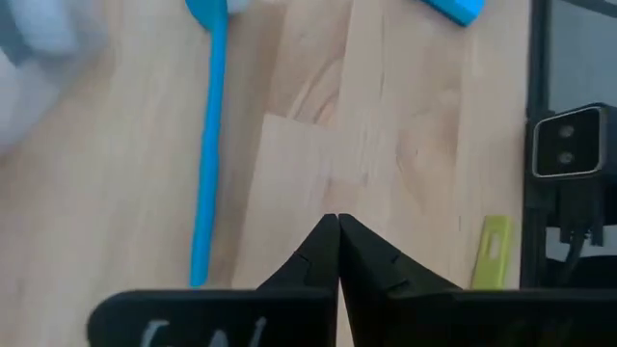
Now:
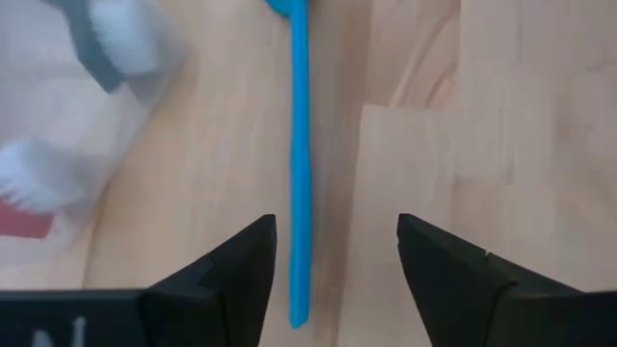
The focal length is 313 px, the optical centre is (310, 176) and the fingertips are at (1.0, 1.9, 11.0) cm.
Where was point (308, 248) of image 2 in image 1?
[209, 227]
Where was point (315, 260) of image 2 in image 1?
[215, 237]
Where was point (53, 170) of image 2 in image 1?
out of view
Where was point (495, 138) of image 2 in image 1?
[358, 152]
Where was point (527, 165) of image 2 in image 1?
[377, 173]
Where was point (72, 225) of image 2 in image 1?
out of view
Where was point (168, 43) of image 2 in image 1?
[86, 29]
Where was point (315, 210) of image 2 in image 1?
[218, 198]
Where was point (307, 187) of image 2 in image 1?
[212, 178]
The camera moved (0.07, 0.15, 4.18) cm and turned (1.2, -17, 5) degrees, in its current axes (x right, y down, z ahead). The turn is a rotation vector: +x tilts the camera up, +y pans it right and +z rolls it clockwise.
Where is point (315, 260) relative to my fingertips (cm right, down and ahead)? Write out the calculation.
Match in image 1: (215, 237)
Lens distortion: small
With the camera's turn undone = (215, 237) rotated by (-1.2, 17, -5) degrees = (316, 245)
Disparity in y = 245 - 260 = -15 px
Pixels from centre = 245 - 176 = 69 px
Depth = (focal length * move down - pixels from centre * move ahead) / disparity = (313 * 0.15 - 69 * 4.18) / (-15) = (46.95 - 288.42) / (-15) = -241.47 / (-15) = 16.1 cm
Right of the camera = (x - centre x) * depth / focal length = (315 - 310) * 16.1 / 313 = 0.3 cm
Down from the camera = (y - centre y) * depth / focal length = (260 - 176) * 16.1 / 313 = 4.3 cm
From the fingertips = (right, down, depth) - fingertips = (0.3, 4.3, 16.1) - (1.0, 1.9, 11.0) = (-0.7, 2.4, 5.1) cm
Between the fingers? no
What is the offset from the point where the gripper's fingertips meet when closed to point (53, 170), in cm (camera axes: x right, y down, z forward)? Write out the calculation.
Match in image 1: out of view, so can't triangulate
Depth by eye ~ 14.8 cm
Right of the camera = (x - centre x) * depth / focal length = (53 - 310) * 14.8 / 313 = -12.2 cm
Down from the camera = (y - centre y) * depth / focal length = (170 - 176) * 14.8 / 313 = -0.3 cm
From the fingertips = (right, down, depth) - fingertips = (-12.2, -0.3, 14.8) - (1.0, 1.9, 11.0) = (-13.2, -2.2, 3.8) cm
Between the fingers? no
